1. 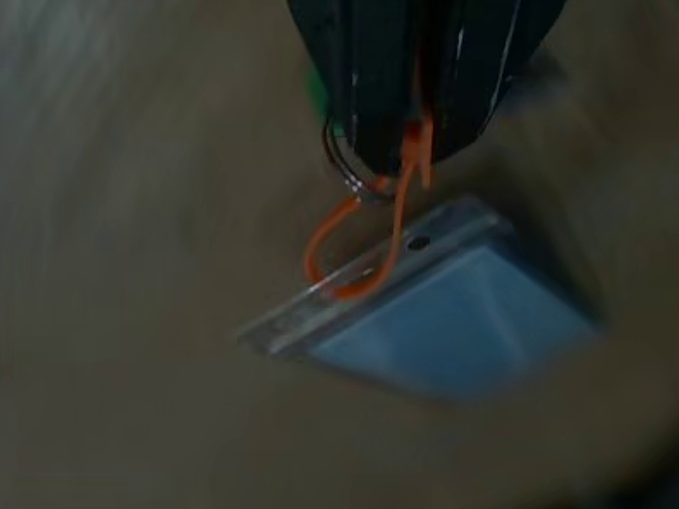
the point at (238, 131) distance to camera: 13.7 centimetres
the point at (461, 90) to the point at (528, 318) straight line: 13.3 centimetres
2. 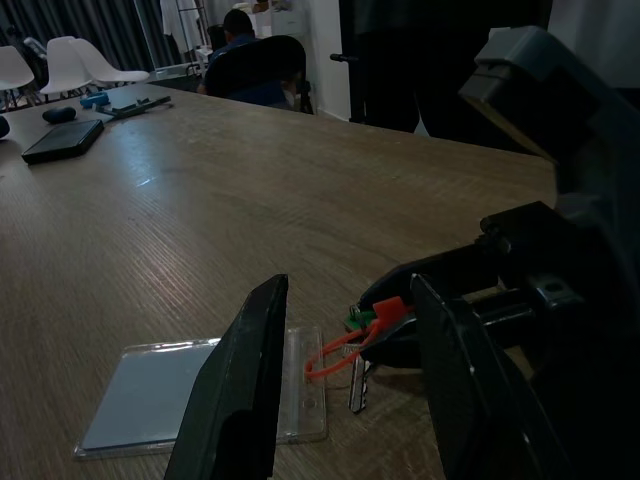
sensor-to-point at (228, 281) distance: 27.3 centimetres
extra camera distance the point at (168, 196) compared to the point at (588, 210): 26.1 centimetres
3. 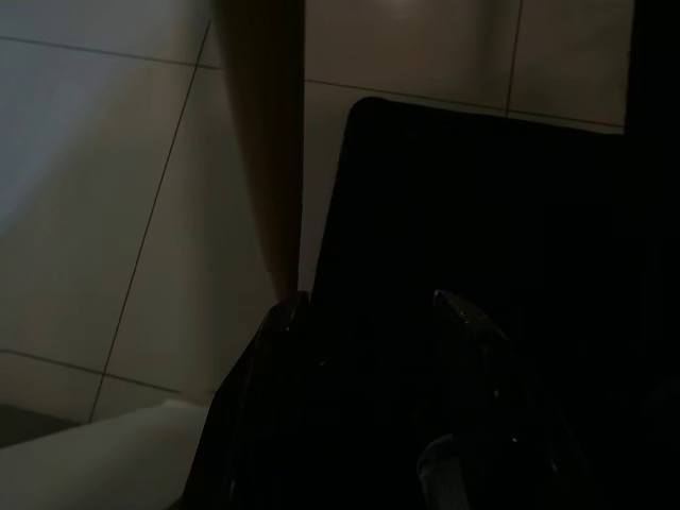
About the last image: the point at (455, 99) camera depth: 80.0 centimetres
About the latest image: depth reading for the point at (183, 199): 78.7 centimetres
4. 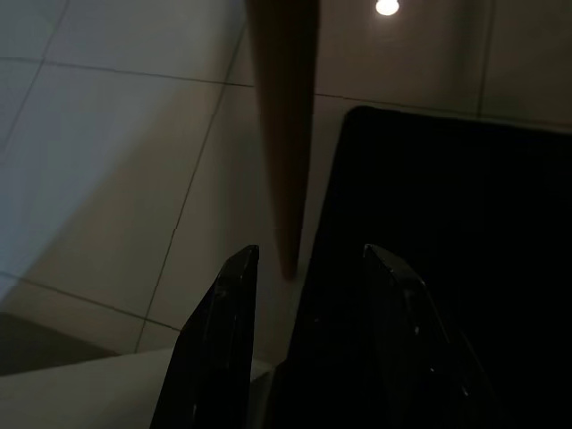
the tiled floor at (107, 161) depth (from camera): 91.0 centimetres
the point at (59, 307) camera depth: 83.8 centimetres
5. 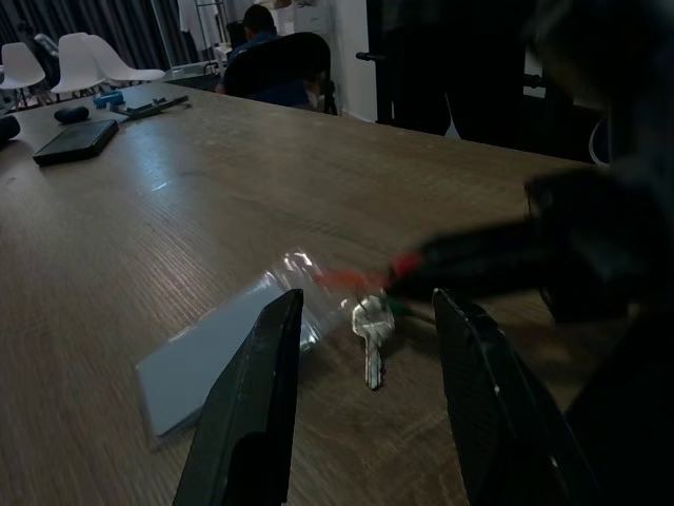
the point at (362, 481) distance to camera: 16.0 centimetres
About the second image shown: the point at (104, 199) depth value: 42.7 centimetres
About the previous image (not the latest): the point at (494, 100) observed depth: 79.7 centimetres
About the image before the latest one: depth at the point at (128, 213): 86.6 centimetres
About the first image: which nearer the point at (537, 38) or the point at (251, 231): the point at (537, 38)
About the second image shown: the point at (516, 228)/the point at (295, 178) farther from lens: the point at (295, 178)
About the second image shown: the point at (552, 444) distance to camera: 6.4 centimetres
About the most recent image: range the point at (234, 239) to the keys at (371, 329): 15.6 centimetres
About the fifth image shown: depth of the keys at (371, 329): 22.4 centimetres
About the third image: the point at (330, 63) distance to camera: 82.6 centimetres
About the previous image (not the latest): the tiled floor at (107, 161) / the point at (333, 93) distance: 58.8 centimetres
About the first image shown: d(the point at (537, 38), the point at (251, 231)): 9.5 centimetres
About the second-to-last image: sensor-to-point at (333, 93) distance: 85.4 centimetres
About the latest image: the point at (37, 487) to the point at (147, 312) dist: 10.9 centimetres
